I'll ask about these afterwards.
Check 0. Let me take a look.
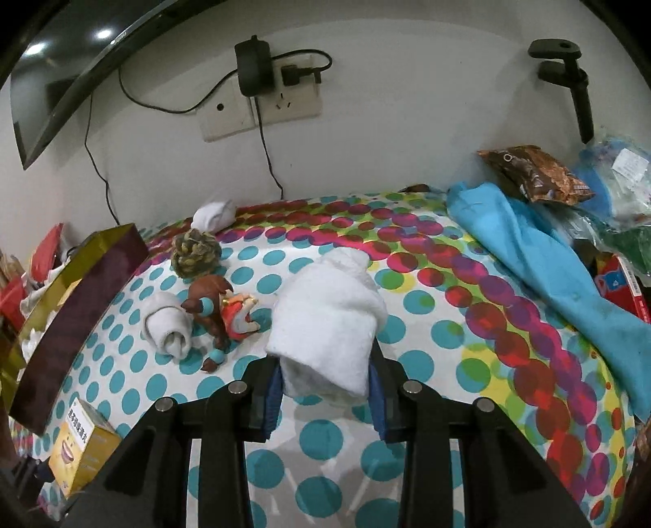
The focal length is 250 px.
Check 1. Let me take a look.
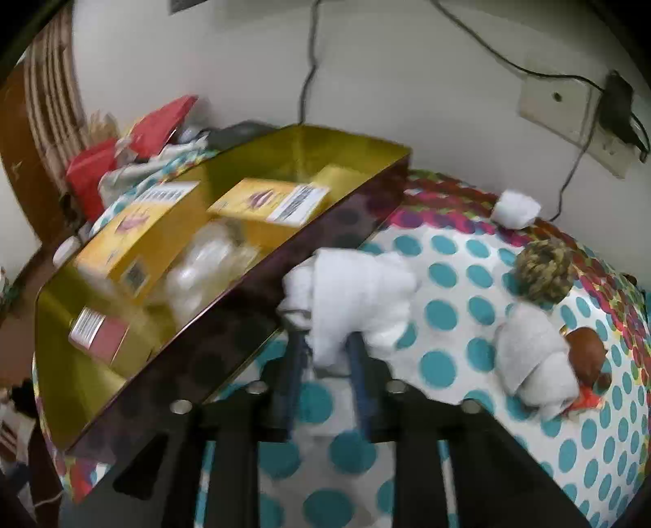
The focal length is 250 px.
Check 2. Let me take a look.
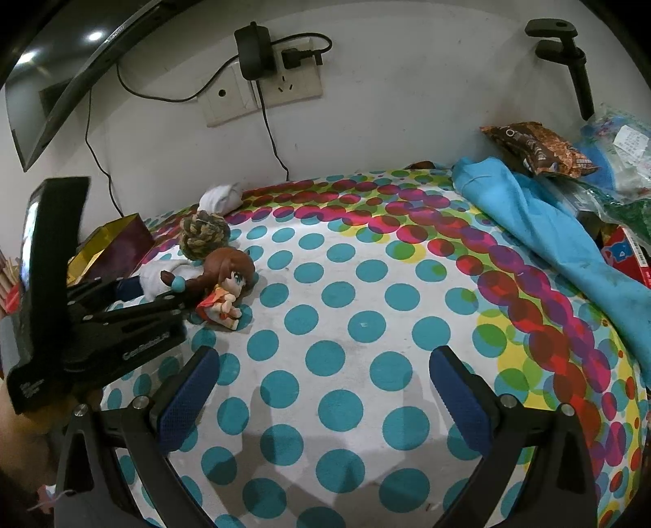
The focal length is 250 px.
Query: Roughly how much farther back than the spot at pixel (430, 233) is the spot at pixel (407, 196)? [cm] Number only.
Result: 5.3
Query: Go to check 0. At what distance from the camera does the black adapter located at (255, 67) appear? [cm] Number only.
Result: 19.1
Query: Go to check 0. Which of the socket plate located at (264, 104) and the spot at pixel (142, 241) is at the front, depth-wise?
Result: socket plate located at (264, 104)
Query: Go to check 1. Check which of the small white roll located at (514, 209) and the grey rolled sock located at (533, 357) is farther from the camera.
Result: small white roll
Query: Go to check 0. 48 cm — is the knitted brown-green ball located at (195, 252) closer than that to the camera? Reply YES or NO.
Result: YES.
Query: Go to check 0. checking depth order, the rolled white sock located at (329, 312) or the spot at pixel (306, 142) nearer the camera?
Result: rolled white sock located at (329, 312)
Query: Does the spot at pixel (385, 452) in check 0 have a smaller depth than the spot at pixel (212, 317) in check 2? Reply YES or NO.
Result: YES.
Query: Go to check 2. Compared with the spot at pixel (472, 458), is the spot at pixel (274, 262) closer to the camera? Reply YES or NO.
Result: NO.
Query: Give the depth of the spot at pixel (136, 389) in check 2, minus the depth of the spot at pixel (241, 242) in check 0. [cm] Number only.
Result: -13.9
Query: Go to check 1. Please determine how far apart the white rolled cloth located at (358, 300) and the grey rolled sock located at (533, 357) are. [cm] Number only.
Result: 10.9
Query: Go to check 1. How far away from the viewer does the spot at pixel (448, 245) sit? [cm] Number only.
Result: 19.7
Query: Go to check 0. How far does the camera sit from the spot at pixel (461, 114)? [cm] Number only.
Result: 24.0
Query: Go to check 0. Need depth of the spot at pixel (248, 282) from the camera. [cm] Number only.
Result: 22.9
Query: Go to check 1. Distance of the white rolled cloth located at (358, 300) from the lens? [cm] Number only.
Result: 11.9
